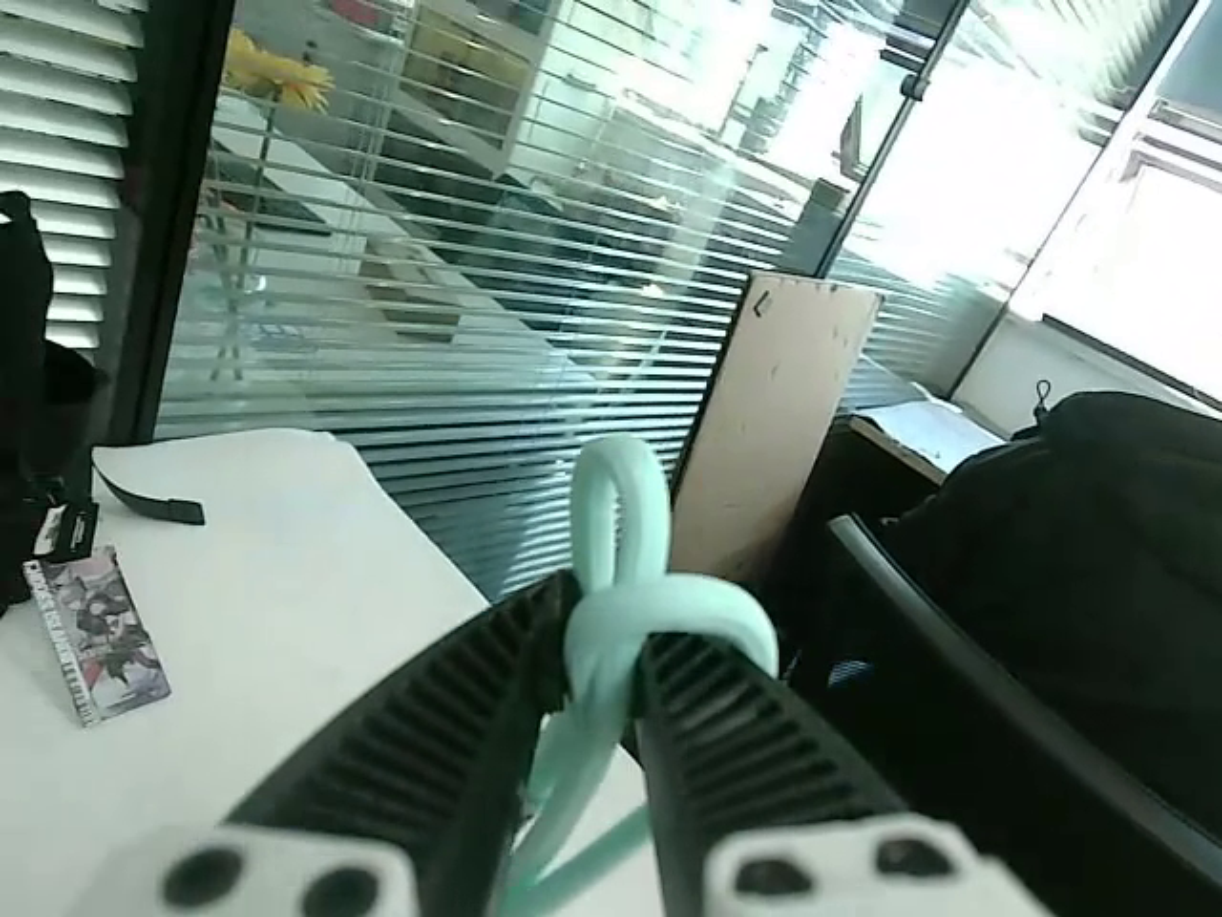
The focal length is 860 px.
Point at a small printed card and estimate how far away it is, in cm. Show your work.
Pixel: (92, 633)
Opposite edges: (71, 563), (127, 709)
Size in pixels = sqrt((127 - 71)^2 + (709 - 563)^2) = 156 px
True size: about 9.5 cm
Distance from the camera = focal length * true size / size in pixels = 860 * 9.5 / 156 = 52.4 cm
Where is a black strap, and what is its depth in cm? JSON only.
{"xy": [180, 511], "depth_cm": 66.7}
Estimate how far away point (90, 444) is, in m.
0.52
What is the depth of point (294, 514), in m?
0.72
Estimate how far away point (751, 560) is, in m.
1.66
